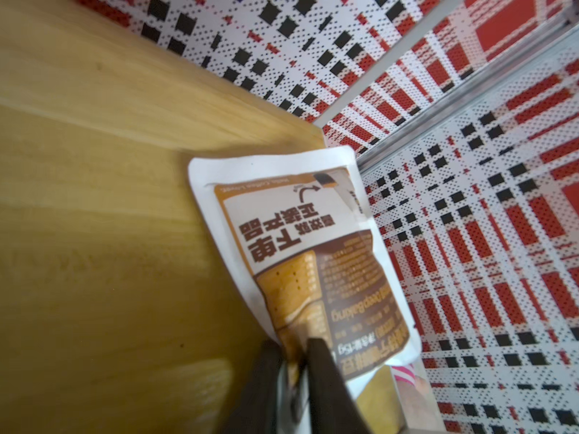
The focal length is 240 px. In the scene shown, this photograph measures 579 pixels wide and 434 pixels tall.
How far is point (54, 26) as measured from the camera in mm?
93

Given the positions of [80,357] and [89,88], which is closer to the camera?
[80,357]

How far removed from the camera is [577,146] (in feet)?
1.28

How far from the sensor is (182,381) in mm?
78

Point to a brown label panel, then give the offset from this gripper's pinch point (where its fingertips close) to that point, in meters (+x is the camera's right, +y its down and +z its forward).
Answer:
[315, 256], offset (0.010, -0.034, 0.004)

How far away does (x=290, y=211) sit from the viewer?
11.0 centimetres

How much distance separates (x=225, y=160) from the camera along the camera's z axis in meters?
0.12

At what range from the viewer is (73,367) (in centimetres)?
6.3

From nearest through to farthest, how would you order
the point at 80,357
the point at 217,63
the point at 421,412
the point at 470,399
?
1. the point at 80,357
2. the point at 421,412
3. the point at 217,63
4. the point at 470,399

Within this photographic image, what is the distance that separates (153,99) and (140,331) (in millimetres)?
90

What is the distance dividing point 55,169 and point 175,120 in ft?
0.16

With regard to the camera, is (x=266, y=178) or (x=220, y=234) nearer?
(x=220, y=234)

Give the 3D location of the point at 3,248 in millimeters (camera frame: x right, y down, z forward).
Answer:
(-73, 7, 63)

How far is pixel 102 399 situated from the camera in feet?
0.21

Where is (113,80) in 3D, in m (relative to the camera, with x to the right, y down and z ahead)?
(-0.072, -0.053, 0.100)

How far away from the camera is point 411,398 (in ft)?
0.91

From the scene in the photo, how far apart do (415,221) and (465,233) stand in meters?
0.10

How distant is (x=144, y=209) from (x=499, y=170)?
0.59 metres
